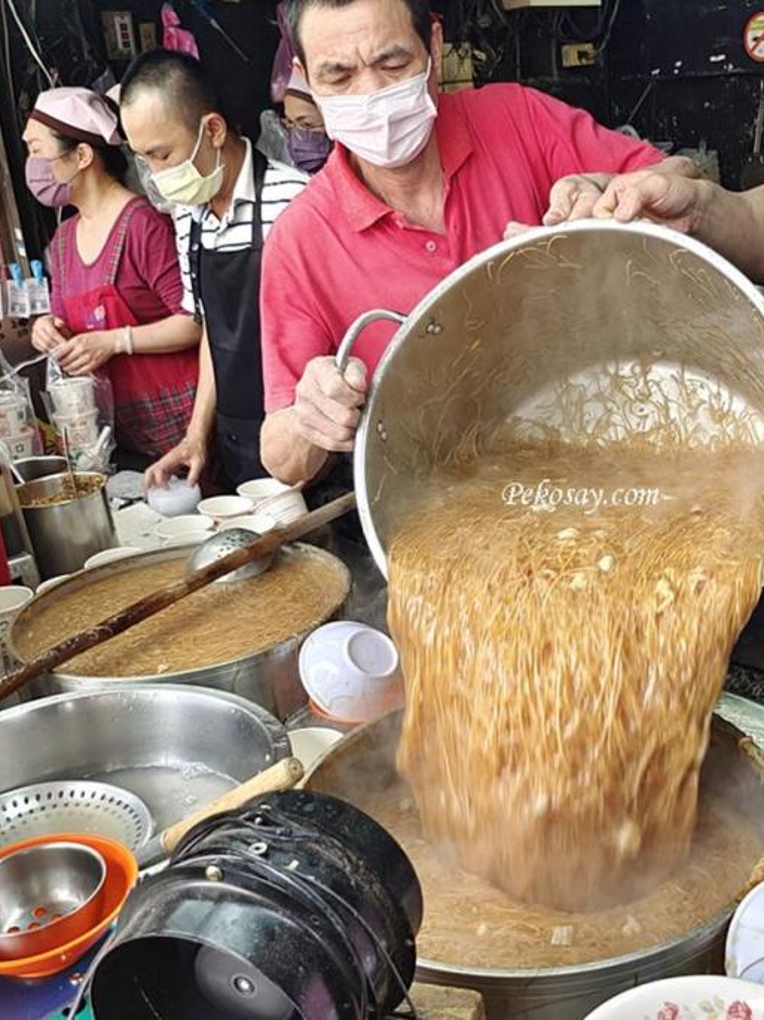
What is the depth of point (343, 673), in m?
1.80
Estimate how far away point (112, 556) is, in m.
2.55
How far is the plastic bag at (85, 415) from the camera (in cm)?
335.0
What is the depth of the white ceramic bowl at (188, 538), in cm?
272.1
